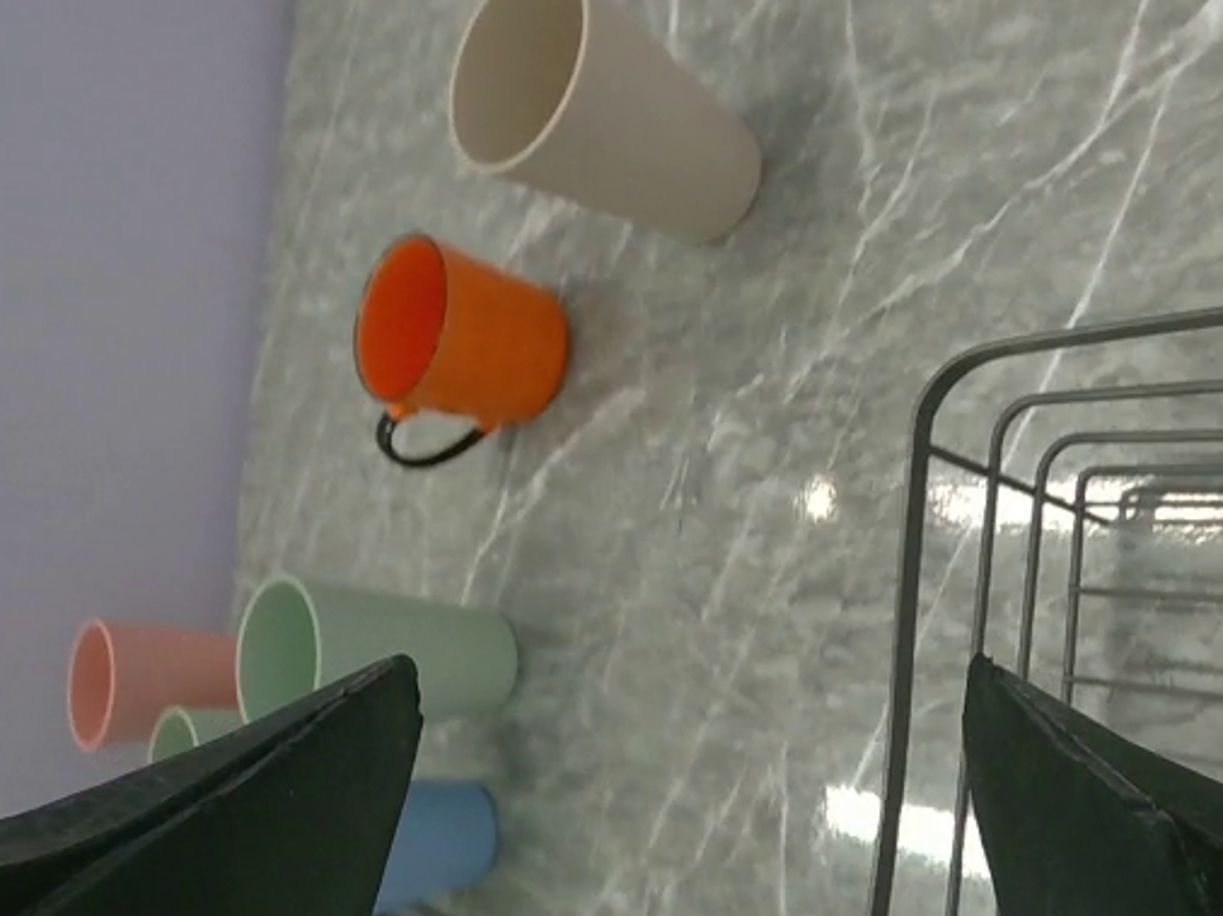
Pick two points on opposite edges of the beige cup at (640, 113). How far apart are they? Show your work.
Actual size ≈ 14.0 cm
Opposite edges: (459, 52), (759, 154)
Size in the image = √((759 - 459)² + (154 - 52)²) = 317 px
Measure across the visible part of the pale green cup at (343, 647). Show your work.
Actual size ≈ 14.4 cm
Opposite edges: (237, 649), (515, 645)
Size in the image = √((515 - 237)² + (649 - 645)²) = 278 px
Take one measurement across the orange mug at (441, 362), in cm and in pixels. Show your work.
Actual size ≈ 11.0 cm
Opposite edges: (356, 324), (541, 408)
Size in the image = √((541 - 356)² + (408 - 324)²) = 203 px
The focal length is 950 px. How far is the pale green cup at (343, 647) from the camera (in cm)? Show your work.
Depth = focal length × actual size / size in the image = 950 × 14.4 / 278 = 49.2 cm
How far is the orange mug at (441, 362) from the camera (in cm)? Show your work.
Depth = focal length × actual size / size in the image = 950 × 11.0 / 203 = 51.5 cm
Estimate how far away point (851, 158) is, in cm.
42.6
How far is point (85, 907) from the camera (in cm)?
7.3
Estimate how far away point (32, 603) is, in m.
0.706
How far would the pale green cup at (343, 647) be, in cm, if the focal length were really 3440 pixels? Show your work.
Depth = focal length × actual size / size in the image = 3440 × 14.4 / 278 = 178.2 cm
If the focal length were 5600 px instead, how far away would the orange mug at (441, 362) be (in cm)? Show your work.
Depth = focal length × actual size / size in the image = 5600 × 11.0 / 203 = 303.4 cm
